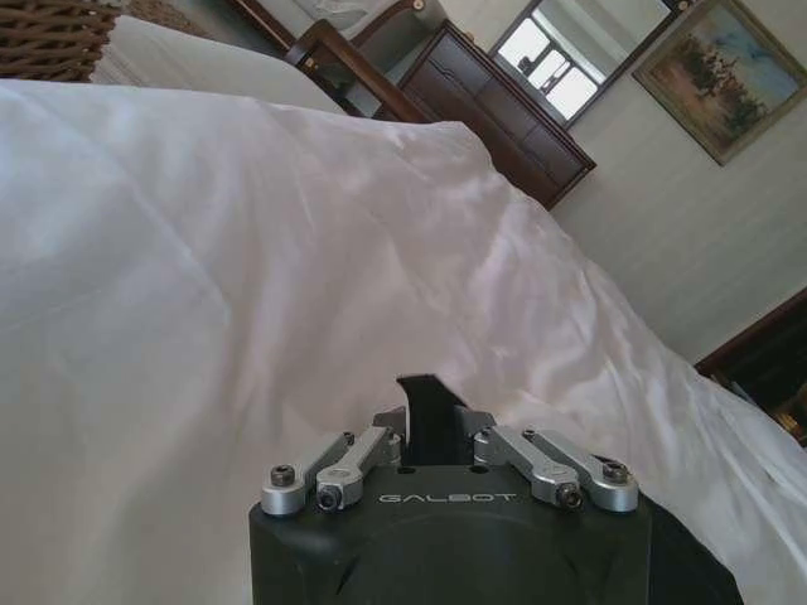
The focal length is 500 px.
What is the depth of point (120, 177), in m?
0.185
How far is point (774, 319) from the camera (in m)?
3.141
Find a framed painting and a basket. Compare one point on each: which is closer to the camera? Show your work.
Framed painting: at (721, 74), depth ≈ 287.5 cm
Basket: at (52, 38), depth ≈ 34.3 cm
Comparison: 34.3 < 287.5
Closer: basket
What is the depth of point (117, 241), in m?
0.169
